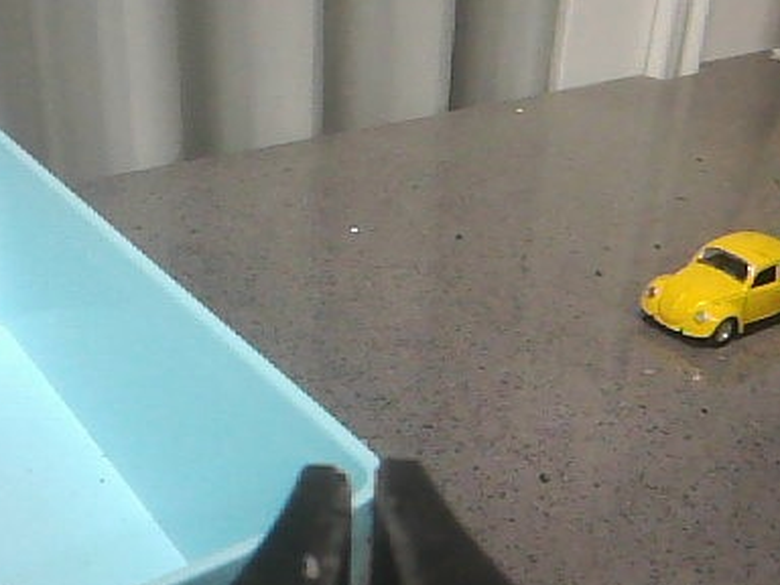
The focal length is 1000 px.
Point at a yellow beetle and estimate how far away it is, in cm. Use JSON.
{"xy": [748, 277], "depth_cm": 51.7}
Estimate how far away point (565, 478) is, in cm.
41.2
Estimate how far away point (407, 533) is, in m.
0.09
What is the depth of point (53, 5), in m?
0.67
